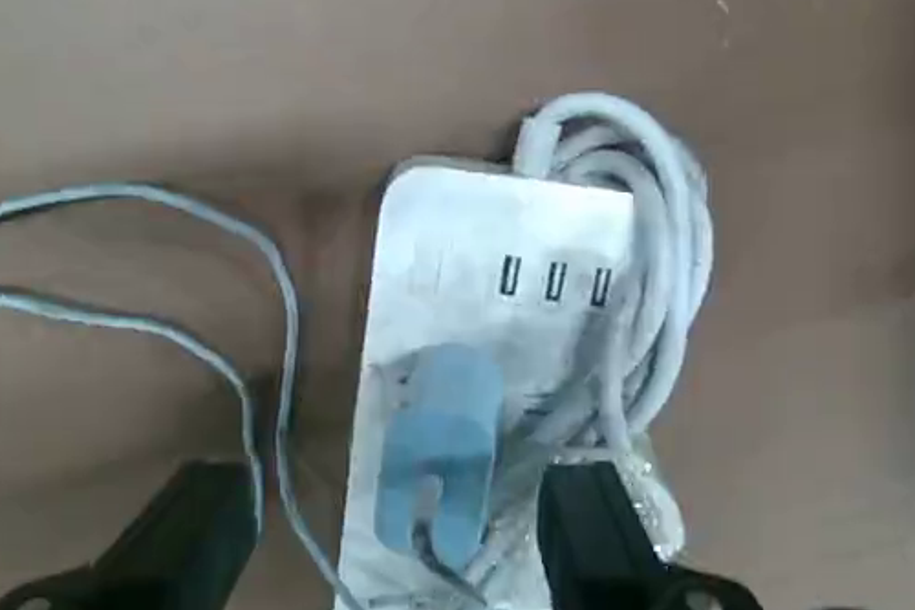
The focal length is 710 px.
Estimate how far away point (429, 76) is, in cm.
22.0
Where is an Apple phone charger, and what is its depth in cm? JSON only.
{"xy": [438, 436], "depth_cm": 17.5}
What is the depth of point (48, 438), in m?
0.222
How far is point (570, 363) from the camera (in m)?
0.211
